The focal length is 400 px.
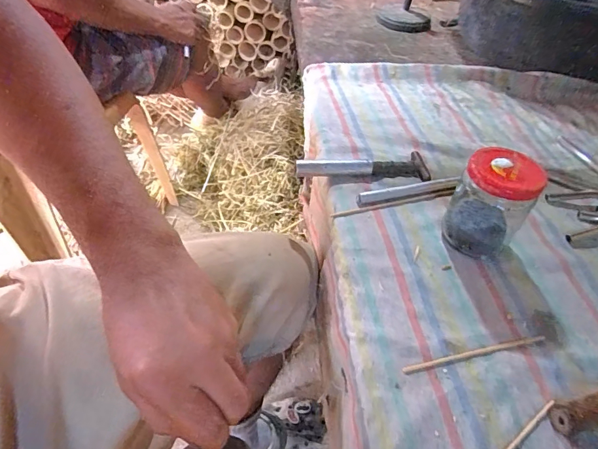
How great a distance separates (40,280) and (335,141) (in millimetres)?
362

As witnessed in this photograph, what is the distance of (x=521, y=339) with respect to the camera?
0.343m

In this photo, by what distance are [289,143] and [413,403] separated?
85.4cm

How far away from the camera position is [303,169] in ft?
1.494

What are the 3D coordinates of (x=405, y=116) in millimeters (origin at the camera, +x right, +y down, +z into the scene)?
(152, -153, 575)

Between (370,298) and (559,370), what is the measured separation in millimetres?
158

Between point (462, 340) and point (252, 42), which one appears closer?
point (462, 340)

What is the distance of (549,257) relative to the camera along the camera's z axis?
0.407 metres

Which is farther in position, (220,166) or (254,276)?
(220,166)

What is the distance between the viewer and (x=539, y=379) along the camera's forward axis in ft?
1.043

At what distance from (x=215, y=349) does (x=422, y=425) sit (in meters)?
0.165

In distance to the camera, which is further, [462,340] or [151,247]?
[462,340]

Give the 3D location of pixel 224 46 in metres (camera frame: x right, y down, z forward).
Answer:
(-0.293, -0.695, 1.579)

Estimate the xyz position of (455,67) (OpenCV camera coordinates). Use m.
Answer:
(0.251, -0.251, 0.646)

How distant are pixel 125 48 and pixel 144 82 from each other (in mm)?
74

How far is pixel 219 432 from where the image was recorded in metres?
0.231

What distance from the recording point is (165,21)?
86.6 centimetres

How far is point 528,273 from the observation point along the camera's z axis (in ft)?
1.289

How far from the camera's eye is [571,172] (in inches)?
19.98

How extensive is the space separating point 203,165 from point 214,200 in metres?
0.122

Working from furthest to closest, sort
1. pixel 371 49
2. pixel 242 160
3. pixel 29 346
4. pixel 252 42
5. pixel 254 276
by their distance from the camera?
pixel 252 42
pixel 242 160
pixel 371 49
pixel 254 276
pixel 29 346

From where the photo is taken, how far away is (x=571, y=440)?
0.933 feet

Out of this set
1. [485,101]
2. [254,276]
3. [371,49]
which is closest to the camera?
[254,276]
